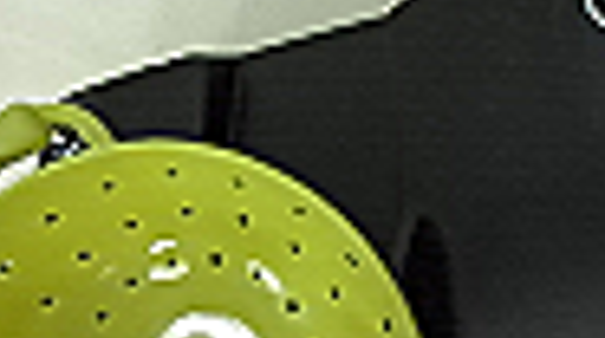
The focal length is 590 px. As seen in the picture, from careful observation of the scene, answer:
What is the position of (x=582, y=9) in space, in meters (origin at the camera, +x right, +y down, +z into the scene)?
(0.196, -0.112, 0.401)

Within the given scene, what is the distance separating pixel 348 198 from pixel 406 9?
15.9 centimetres

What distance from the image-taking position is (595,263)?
369mm

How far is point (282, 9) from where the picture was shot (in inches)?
34.01

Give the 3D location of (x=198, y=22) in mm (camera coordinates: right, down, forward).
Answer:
(-163, -231, 929)

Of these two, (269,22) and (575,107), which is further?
(269,22)

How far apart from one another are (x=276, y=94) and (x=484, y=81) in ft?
0.720

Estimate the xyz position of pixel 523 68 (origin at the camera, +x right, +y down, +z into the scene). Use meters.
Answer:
(0.158, -0.072, 0.412)

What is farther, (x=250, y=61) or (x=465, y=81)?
(x=250, y=61)

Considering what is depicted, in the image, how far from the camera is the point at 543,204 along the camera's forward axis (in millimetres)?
388

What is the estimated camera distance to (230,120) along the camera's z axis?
588 millimetres

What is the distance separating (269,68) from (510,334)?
342 millimetres

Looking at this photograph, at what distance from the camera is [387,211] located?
456 millimetres

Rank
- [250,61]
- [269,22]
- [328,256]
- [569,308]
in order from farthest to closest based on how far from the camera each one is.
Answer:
1. [269,22]
2. [250,61]
3. [569,308]
4. [328,256]

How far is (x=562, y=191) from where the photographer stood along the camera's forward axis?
38.5cm

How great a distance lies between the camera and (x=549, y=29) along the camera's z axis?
0.410m

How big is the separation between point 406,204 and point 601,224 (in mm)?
129

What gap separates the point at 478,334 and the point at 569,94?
17.5 centimetres

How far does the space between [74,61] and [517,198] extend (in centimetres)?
86.7

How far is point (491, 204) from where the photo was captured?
1.313 feet

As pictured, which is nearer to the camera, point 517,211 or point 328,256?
point 328,256

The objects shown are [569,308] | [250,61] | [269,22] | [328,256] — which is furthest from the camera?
[269,22]

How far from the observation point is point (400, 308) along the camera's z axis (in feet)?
0.471
